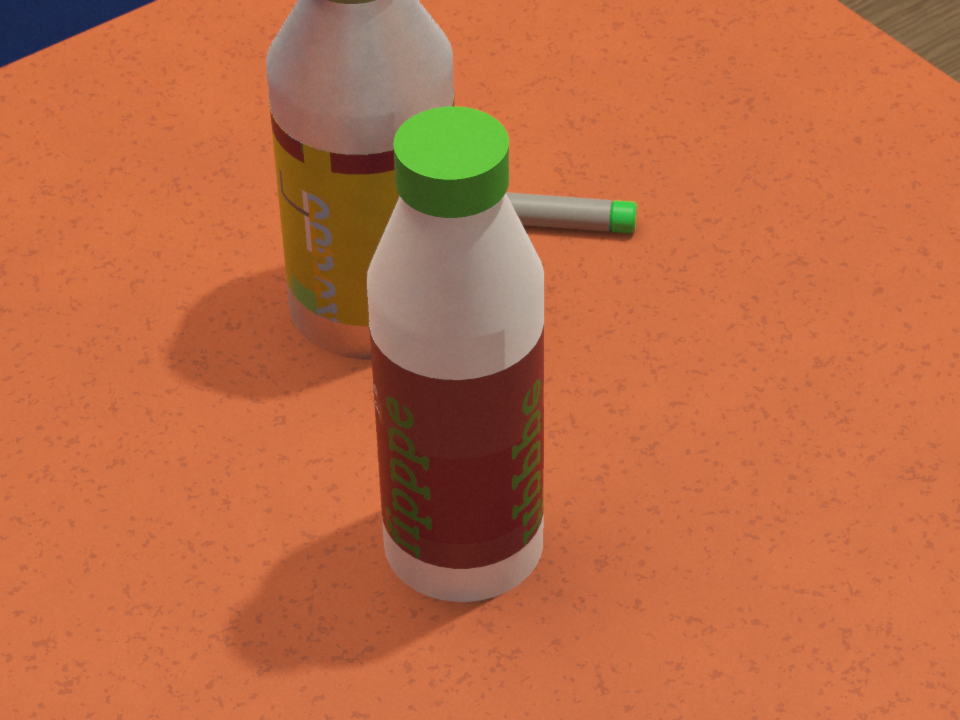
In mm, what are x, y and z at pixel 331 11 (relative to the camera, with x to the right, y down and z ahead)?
(-44, -103, 725)

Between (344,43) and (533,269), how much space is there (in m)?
0.109

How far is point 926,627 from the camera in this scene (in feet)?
2.357

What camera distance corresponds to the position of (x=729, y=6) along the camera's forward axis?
0.938 m

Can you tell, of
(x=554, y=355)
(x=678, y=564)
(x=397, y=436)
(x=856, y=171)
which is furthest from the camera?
(x=856, y=171)

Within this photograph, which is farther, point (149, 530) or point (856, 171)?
point (856, 171)

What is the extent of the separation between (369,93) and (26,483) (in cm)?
16.4

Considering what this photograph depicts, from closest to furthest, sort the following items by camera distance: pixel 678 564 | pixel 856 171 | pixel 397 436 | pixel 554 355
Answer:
pixel 397 436
pixel 678 564
pixel 554 355
pixel 856 171

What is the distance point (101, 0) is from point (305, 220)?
1.447 ft

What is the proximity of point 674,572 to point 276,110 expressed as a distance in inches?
7.29

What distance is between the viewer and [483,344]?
656 millimetres

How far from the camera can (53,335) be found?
81.3cm

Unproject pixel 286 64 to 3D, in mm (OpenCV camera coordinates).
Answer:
(-58, -89, 739)

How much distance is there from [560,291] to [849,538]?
0.461 feet

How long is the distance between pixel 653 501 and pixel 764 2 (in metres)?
0.264

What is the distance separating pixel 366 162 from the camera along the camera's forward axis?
2.442ft

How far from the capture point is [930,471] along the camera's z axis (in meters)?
0.763

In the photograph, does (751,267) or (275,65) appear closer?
(275,65)

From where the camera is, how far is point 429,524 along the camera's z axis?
70.7 cm

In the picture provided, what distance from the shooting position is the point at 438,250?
0.643 metres

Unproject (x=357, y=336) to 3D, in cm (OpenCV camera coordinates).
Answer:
(-4.0, -0.8, 79.6)

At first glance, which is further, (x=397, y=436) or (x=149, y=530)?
(x=149, y=530)

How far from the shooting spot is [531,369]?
26.63 inches
